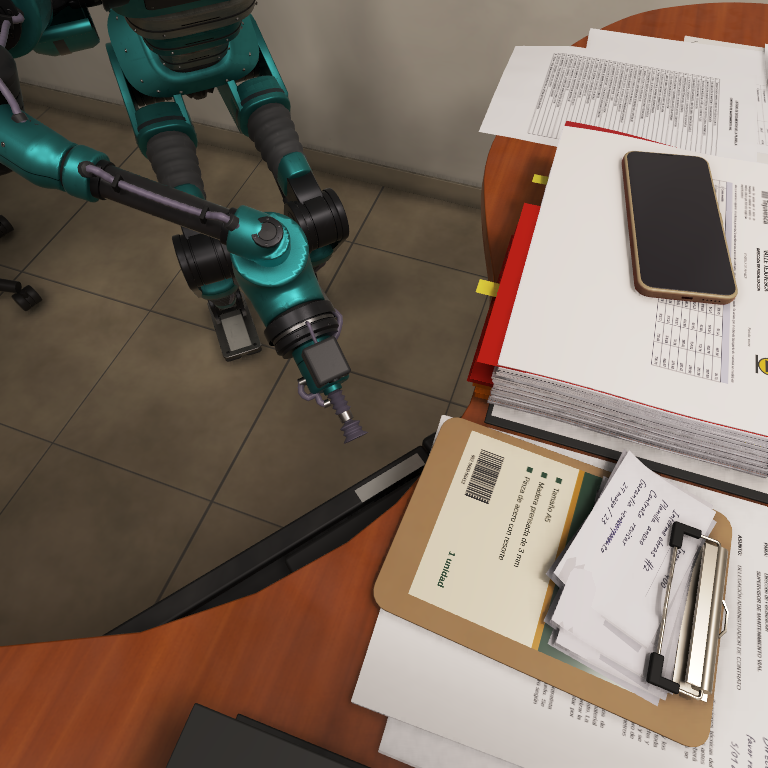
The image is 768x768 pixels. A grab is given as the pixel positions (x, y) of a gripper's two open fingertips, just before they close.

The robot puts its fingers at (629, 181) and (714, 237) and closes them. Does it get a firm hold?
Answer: No

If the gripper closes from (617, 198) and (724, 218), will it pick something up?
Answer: Yes

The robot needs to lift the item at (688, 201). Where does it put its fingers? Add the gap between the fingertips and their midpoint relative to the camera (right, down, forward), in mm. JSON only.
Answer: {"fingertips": [[618, 219], [727, 229]], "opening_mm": 90, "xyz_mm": [246, -136, 492]}

